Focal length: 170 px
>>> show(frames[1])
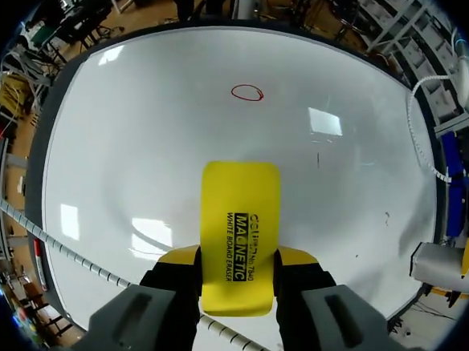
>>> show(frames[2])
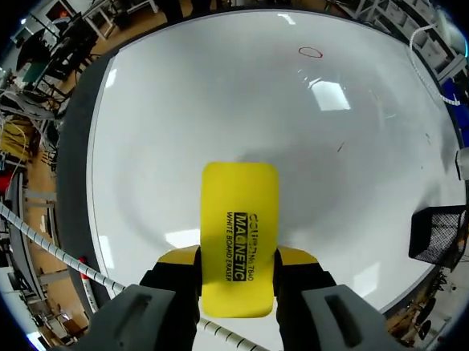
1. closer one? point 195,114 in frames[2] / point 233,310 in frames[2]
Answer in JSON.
{"answer": "point 233,310 in frames[2]"}
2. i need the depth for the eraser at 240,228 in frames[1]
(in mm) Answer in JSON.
{"answer_mm": 91}
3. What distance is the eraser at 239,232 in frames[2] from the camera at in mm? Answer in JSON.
{"answer_mm": 91}
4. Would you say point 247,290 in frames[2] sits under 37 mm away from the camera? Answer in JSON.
{"answer": false}
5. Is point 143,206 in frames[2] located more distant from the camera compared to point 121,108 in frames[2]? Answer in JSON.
{"answer": false}
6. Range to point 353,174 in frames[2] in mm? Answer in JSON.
{"answer_mm": 155}
